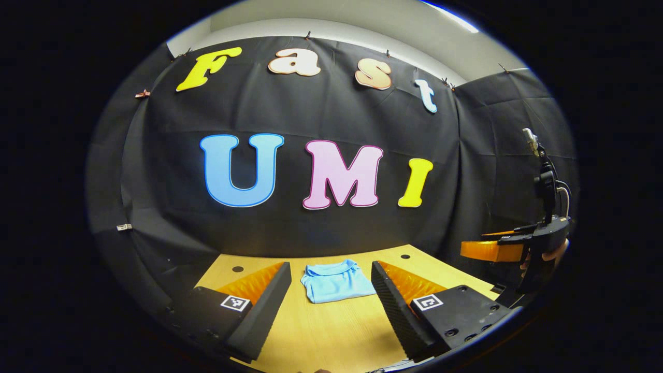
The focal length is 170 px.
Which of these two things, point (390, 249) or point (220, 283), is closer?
point (220, 283)

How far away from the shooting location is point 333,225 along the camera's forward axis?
0.73m

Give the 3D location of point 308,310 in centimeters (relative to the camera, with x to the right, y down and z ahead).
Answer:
(-6.8, 42.4, 38.5)

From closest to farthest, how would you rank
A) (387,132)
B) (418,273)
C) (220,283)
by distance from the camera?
(220,283) < (418,273) < (387,132)

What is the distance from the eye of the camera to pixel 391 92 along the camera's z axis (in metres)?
0.69

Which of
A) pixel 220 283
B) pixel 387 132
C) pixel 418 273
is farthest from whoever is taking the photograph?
pixel 387 132

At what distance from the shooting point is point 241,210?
60.8 centimetres

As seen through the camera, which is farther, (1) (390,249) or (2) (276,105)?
(1) (390,249)

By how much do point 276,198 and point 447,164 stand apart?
101.4cm

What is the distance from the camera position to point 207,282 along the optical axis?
0.42 m

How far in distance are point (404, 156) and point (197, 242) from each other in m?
1.12

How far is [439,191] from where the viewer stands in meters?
0.86

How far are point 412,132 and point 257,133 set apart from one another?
748 mm

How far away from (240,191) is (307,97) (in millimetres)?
519

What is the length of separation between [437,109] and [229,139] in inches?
46.15

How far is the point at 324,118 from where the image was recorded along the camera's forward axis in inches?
24.80

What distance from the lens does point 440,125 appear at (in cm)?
79.8

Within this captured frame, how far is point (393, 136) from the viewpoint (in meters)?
0.72

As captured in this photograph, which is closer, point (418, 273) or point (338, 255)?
point (418, 273)

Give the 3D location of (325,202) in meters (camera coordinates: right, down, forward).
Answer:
(-0.020, 0.055, 0.690)

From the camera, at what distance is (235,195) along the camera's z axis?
575 millimetres

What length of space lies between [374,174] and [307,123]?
15.21 inches

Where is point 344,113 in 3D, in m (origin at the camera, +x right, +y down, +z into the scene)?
(0.063, -0.380, 0.648)
